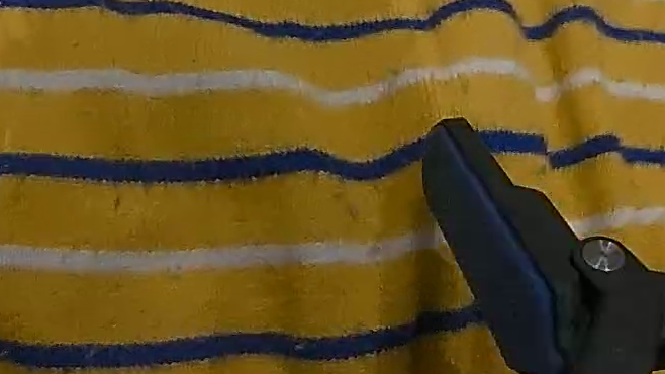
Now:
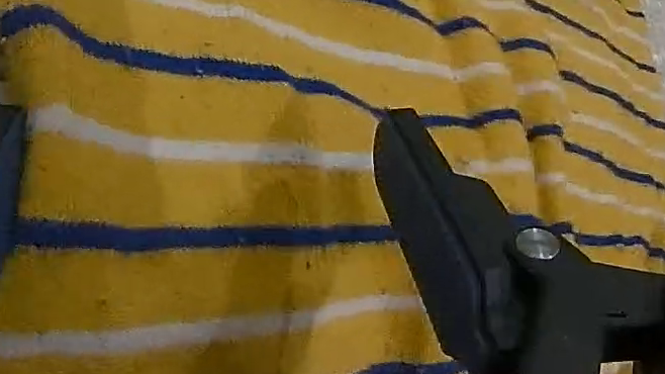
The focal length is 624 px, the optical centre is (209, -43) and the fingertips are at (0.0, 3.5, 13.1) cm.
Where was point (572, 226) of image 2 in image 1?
[620, 140]
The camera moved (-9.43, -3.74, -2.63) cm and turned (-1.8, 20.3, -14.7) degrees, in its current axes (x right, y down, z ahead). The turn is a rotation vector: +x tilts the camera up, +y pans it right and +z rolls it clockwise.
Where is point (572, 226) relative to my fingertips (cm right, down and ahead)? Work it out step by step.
Same point in image 1: (620, 140)
Lens distortion: too large to triangulate
Depth: about 18.8 cm
Right of the camera: about 13.5 cm
Down from the camera: about 10.0 cm
Offset = (right, down, depth) - fingertips = (13.5, 10.0, 18.8) - (0.0, 3.5, 13.1) = (13.5, 6.5, 5.7) cm
Between the fingers? no
